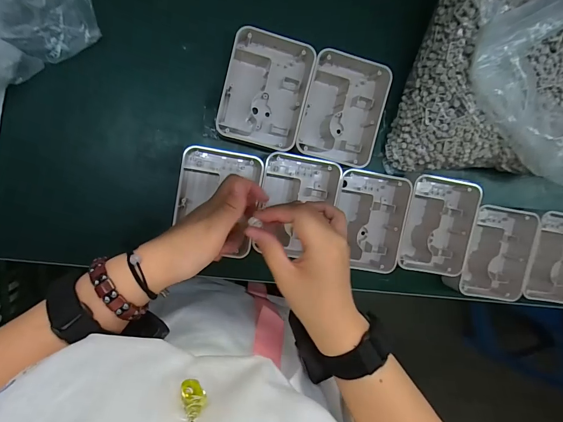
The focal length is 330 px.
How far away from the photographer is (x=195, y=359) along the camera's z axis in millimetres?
260

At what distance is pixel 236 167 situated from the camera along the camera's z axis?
0.431 m

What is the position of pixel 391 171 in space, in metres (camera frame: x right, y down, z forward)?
(0.152, -0.055, 0.482)

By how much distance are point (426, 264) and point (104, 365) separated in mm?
410

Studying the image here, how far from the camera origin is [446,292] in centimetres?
49.1

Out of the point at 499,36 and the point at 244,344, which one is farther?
the point at 499,36

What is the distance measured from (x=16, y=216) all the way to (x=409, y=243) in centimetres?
52.7

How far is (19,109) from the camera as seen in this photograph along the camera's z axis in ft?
1.206

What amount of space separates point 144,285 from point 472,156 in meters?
0.414

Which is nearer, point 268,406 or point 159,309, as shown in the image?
point 268,406

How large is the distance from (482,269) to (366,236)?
0.567ft

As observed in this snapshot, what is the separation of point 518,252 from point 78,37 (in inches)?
25.35

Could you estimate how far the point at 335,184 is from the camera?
0.433 meters

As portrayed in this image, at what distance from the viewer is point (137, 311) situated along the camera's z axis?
24.4cm

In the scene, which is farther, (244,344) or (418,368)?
(418,368)

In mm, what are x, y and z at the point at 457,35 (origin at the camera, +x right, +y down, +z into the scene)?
(191, -193, 386)

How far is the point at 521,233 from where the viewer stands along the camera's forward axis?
51.1 cm

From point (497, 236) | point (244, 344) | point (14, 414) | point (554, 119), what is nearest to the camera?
point (14, 414)

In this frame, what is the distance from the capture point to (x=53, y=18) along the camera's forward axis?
13.80 inches

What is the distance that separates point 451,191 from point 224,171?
12.48 inches

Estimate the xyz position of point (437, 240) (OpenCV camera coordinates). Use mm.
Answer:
(225, 43, 512)

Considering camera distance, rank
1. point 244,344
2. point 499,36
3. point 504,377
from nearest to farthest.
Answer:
1. point 244,344
2. point 499,36
3. point 504,377

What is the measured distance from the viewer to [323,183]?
461mm
